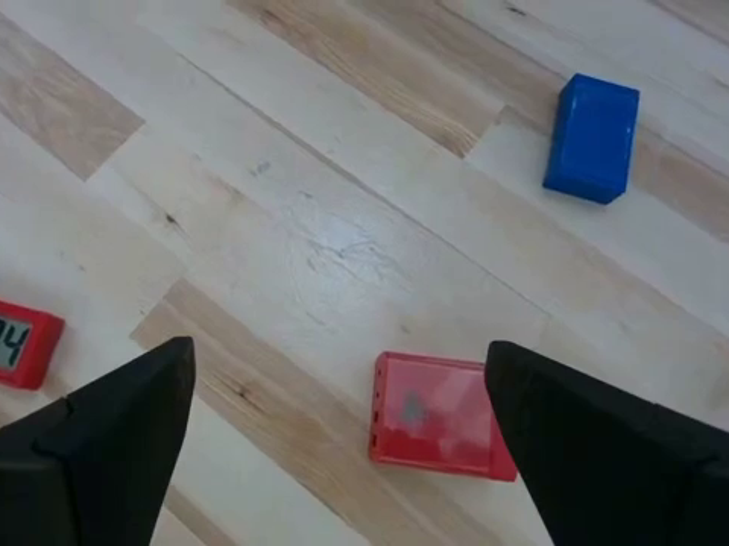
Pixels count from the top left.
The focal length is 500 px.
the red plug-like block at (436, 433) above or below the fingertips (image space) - Below.
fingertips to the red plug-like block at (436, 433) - 45 mm right, 72 mm down, 66 mm forward.
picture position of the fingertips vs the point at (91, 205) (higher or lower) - Lower.
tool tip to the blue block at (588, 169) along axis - 149 mm.
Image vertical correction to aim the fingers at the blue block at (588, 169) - Up.
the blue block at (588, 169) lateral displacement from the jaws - 132 mm right.
